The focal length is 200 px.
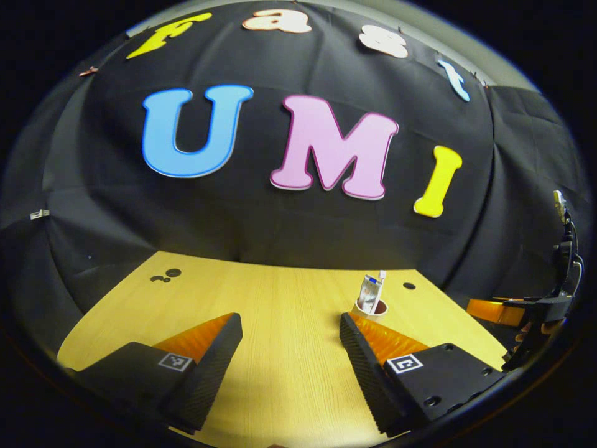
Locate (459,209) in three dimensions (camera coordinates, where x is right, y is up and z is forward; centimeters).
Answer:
(65.2, 7.3, 61.3)

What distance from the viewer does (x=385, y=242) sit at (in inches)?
25.69

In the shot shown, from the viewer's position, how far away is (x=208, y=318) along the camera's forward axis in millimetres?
369

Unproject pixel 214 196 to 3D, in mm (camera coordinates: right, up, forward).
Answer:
(-238, 89, 529)

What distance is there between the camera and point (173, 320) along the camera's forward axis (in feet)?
1.081

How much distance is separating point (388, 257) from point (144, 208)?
88.8cm

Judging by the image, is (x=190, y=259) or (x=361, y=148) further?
(x=190, y=259)

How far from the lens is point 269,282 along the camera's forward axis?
56.4 cm

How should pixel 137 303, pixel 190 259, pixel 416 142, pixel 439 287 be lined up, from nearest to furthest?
pixel 137 303, pixel 416 142, pixel 190 259, pixel 439 287

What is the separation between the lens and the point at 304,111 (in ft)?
1.453

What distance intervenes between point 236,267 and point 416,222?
645mm

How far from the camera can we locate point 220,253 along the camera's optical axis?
2.054 ft

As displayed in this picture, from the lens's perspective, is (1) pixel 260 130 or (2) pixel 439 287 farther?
(2) pixel 439 287

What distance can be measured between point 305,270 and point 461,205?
2.268 ft

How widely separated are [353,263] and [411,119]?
0.589 meters

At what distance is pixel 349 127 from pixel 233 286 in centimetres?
59.3

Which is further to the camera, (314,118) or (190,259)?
(190,259)

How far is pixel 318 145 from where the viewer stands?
19.12 inches

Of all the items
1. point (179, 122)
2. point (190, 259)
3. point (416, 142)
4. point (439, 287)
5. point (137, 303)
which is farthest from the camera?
point (439, 287)

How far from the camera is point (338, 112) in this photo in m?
0.452

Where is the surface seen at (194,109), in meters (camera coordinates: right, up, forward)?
(-0.274, 0.354, 0.399)

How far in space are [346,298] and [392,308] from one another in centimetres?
14.3

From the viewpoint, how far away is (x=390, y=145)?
49.9cm
